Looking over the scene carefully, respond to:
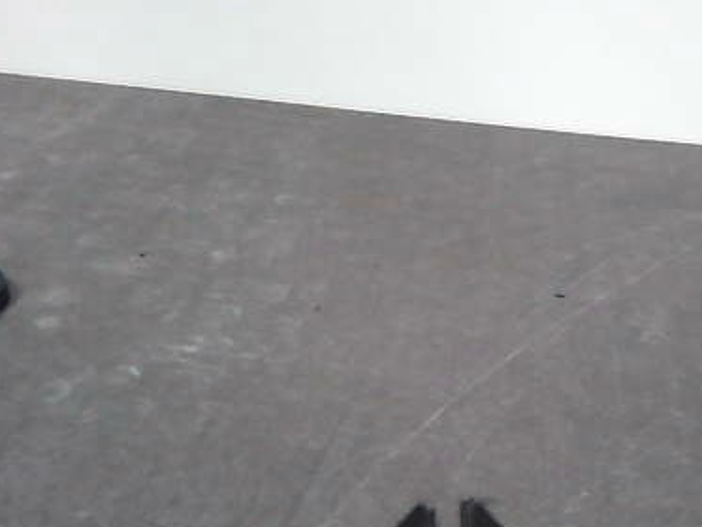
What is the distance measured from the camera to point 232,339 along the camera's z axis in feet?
1.316

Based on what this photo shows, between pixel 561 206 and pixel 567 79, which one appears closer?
pixel 561 206

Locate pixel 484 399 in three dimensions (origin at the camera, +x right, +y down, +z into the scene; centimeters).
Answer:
(5.8, 6.0, 36.5)

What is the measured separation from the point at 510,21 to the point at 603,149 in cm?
12.3

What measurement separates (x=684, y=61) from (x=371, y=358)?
1.391 feet

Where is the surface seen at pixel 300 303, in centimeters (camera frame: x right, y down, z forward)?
(-2.5, 2.0, 43.3)

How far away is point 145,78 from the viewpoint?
728 millimetres

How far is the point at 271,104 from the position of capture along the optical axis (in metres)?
0.719

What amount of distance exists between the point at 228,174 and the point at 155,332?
0.648 feet

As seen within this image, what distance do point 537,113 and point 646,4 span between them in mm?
115

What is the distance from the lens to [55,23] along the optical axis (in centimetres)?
71.7

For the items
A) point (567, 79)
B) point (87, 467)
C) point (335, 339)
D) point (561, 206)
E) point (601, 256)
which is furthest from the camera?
point (567, 79)

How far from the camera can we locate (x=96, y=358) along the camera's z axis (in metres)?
0.383

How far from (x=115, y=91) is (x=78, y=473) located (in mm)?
461

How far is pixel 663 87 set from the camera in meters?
0.675

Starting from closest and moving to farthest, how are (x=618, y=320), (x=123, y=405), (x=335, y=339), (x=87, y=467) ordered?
(x=87, y=467) → (x=123, y=405) → (x=335, y=339) → (x=618, y=320)

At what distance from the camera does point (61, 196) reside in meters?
0.533

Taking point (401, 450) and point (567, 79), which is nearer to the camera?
point (401, 450)

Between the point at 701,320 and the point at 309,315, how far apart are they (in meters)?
0.206

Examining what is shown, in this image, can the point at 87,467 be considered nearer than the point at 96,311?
Yes

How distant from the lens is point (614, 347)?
1.338 ft

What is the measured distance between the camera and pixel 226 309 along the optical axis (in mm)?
424

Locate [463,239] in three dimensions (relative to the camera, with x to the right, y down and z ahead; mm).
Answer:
(68, -14, 509)
